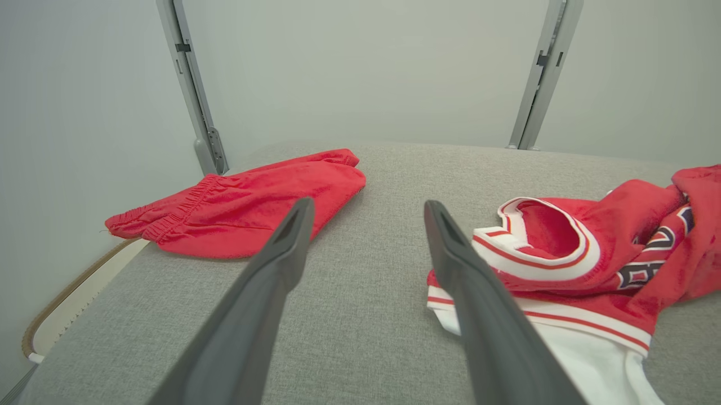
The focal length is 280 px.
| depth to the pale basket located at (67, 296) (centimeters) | 46.9 |
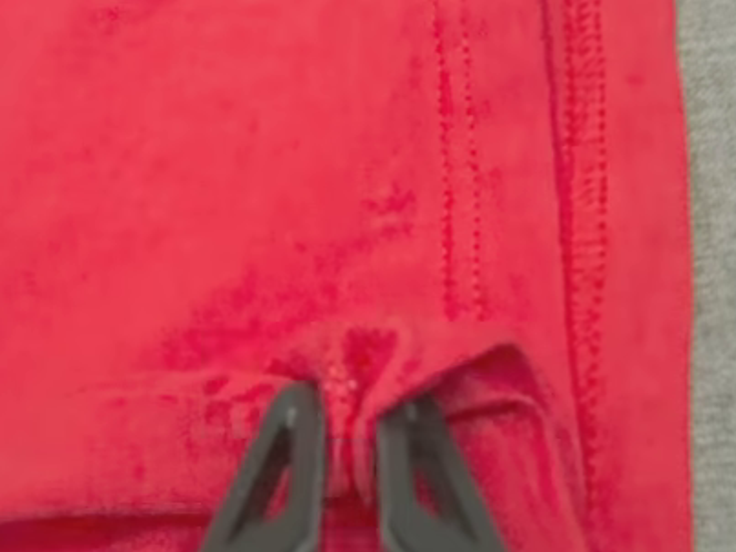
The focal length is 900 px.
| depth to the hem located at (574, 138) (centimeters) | 13.7 |
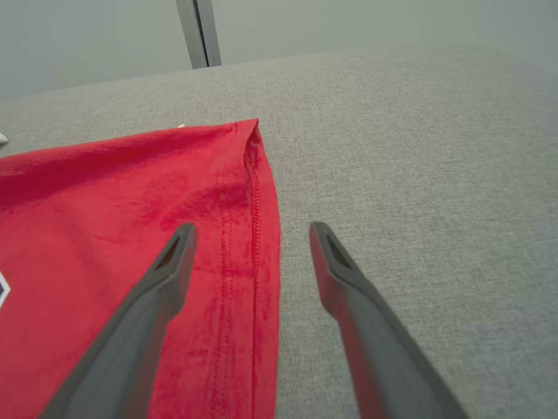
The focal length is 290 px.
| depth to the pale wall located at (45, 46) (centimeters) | 60.1 |
